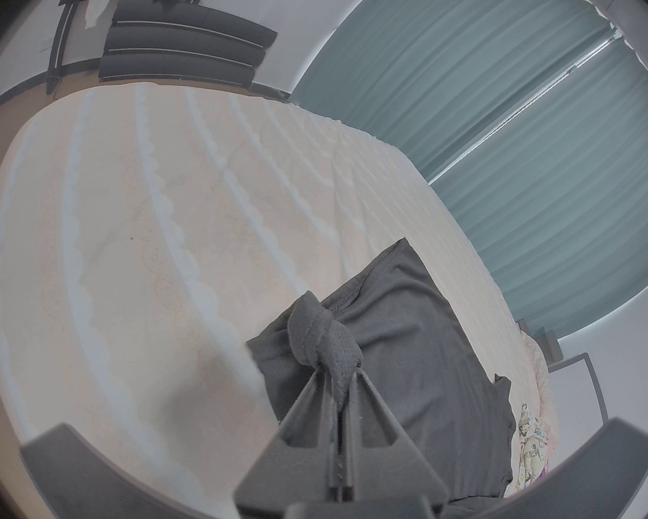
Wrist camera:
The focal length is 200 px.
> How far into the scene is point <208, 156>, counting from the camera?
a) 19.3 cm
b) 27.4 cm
a
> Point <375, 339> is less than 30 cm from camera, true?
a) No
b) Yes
b
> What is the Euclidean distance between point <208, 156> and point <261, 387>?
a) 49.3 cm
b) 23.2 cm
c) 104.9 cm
b
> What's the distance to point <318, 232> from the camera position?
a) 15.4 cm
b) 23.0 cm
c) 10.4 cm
b
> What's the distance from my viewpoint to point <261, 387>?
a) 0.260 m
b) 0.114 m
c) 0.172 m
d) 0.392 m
b
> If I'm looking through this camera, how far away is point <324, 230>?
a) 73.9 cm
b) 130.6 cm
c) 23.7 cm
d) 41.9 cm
c
